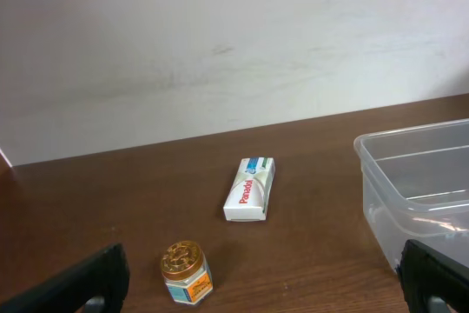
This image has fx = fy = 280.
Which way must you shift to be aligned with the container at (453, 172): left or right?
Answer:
right
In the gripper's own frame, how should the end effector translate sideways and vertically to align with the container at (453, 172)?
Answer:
right by 22.8 cm / down by 9.4 cm
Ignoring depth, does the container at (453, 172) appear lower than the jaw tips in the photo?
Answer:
no
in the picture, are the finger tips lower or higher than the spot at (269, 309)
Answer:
higher
